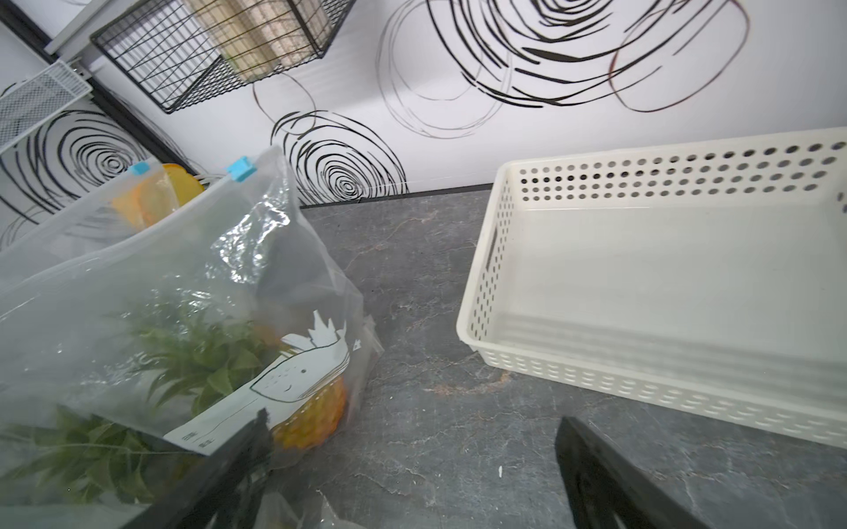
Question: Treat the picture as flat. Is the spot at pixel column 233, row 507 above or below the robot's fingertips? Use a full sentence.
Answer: In the picture, the spot at pixel column 233, row 507 is below the robot's fingertips.

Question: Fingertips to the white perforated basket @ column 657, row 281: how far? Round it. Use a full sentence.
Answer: Measured from the fingertips, the white perforated basket @ column 657, row 281 is 14 inches away.

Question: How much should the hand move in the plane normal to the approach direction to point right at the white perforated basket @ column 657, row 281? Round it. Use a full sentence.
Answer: To line the gripper up with the white perforated basket @ column 657, row 281 in its own frame, it should move 10 inches right and 3 inches down.

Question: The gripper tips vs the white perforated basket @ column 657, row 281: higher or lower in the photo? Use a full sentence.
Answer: The gripper tips are lower in the photo.

